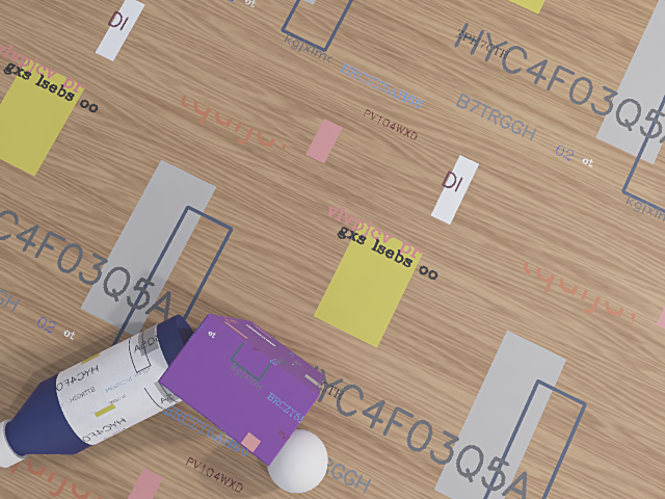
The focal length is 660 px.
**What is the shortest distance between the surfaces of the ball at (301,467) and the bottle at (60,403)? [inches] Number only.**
2

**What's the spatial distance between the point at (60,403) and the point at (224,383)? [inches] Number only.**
7

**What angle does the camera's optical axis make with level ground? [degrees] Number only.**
82

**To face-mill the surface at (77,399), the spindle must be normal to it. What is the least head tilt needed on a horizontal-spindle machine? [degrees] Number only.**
84

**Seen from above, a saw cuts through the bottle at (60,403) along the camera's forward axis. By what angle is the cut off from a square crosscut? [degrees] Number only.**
27

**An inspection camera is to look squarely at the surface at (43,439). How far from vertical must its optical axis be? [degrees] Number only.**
35

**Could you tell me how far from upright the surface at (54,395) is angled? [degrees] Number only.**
62

